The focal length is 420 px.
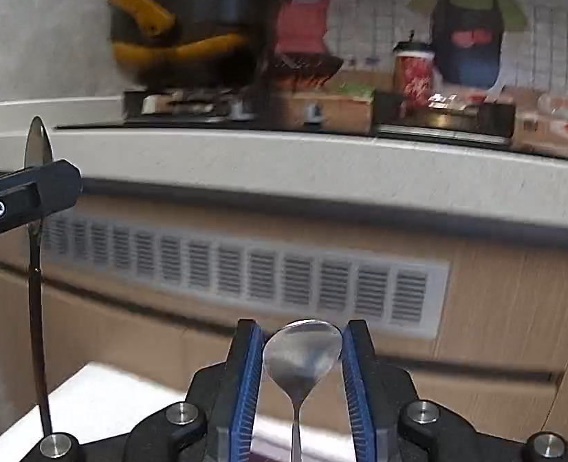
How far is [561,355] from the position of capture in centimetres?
35.3

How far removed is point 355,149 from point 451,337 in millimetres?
208

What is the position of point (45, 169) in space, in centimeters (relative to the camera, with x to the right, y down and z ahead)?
(-8.8, -2.2, 13.7)

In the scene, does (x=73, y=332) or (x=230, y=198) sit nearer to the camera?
(x=230, y=198)

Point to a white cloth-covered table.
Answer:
(112,402)

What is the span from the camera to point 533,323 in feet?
1.17

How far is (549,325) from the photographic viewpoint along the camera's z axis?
0.35 meters

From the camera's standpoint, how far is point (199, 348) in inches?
19.60

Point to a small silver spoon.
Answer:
(302, 361)

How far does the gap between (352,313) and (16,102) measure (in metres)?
0.74

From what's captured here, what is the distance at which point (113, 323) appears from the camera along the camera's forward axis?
0.54m

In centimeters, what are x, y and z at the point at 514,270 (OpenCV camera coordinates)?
(21.4, 3.8, 35.3)

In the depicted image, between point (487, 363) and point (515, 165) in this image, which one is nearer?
point (515, 165)

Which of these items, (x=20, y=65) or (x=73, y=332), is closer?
(x=73, y=332)

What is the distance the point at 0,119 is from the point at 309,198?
0.66 metres

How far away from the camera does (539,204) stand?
308 mm

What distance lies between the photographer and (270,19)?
2.155ft

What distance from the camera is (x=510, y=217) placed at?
1.051 feet

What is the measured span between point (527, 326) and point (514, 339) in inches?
0.74
